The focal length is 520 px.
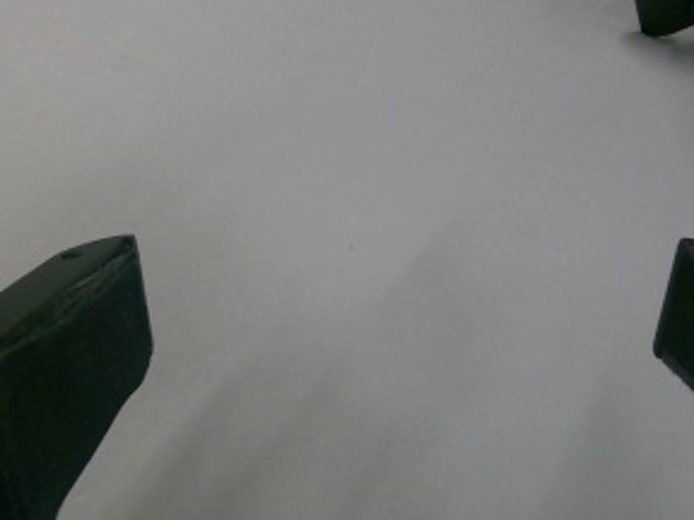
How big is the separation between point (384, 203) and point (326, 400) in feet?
0.226

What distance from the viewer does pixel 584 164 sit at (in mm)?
196

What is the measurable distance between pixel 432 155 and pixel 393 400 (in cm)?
9.1

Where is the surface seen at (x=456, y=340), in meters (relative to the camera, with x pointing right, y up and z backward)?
(0.032, -0.024, -0.153)

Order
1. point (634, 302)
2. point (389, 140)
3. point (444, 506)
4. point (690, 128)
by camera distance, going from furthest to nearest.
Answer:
point (690, 128)
point (389, 140)
point (634, 302)
point (444, 506)

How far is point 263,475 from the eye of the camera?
0.420ft

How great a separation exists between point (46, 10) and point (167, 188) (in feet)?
0.310

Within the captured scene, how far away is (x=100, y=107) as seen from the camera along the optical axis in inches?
7.05

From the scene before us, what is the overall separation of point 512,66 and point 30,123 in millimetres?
181

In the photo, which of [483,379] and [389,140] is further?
[389,140]

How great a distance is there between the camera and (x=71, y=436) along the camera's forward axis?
0.071 metres

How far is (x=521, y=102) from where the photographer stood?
0.208 meters

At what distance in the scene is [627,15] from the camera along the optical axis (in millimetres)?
250

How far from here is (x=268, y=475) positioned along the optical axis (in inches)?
5.04

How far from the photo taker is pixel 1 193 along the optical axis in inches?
6.21

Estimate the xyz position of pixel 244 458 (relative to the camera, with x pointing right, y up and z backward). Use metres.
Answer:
(-0.025, -0.049, -0.129)

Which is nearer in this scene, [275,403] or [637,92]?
[275,403]

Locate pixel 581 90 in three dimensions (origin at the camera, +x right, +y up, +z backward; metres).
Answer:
(0.099, 0.072, -0.217)

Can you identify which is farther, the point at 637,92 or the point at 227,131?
the point at 637,92

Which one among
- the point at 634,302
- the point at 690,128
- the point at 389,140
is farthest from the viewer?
the point at 690,128

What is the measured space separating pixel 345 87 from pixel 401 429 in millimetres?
127

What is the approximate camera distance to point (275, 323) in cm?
14.8

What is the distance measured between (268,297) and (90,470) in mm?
61
